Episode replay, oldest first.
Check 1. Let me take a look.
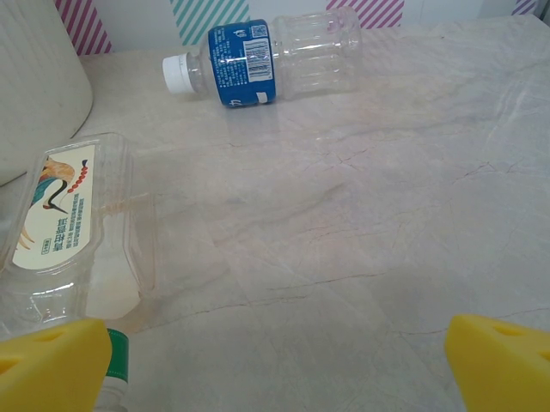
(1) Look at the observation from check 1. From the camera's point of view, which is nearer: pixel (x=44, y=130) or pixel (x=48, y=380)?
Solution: pixel (x=48, y=380)
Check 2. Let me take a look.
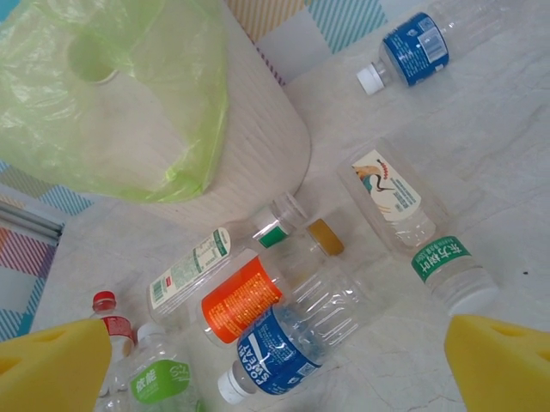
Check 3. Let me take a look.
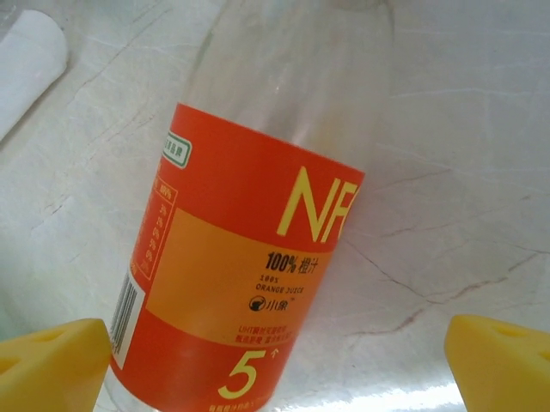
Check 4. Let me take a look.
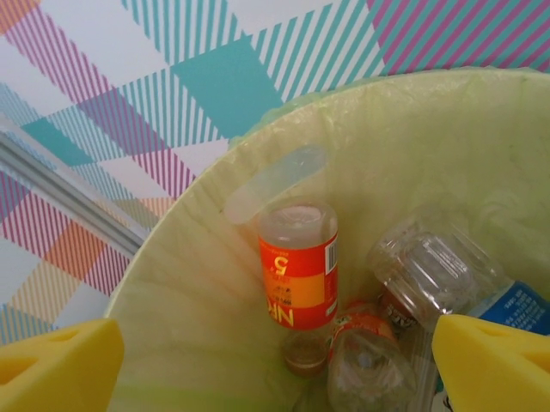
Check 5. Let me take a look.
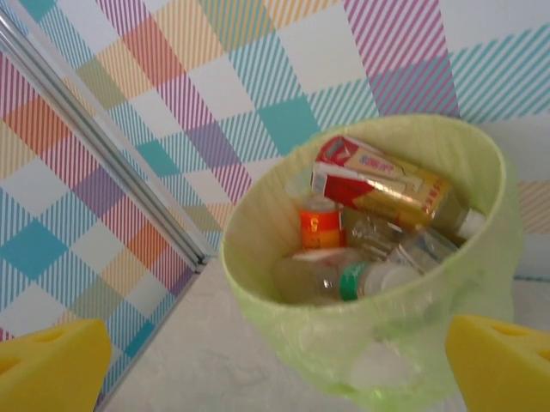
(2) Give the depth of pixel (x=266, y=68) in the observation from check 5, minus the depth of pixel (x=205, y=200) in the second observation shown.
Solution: 98 millimetres
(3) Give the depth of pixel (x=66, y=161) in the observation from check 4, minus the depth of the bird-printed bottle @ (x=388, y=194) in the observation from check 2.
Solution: 261 millimetres
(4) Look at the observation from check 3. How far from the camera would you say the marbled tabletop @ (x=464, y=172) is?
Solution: 110 millimetres
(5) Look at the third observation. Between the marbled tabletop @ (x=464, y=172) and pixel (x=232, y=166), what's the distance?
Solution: 78 millimetres
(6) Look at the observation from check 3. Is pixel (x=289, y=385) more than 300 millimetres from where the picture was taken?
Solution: no
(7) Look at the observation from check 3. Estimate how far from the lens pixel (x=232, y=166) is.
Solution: 81 millimetres
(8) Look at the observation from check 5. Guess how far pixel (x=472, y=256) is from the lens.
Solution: 212 millimetres
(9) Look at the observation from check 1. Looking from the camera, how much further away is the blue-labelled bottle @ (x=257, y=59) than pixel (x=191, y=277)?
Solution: 62 millimetres
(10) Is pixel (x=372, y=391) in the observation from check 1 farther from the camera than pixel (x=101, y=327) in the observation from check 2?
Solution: yes
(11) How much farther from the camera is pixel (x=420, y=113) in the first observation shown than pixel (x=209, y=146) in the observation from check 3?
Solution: 190 millimetres
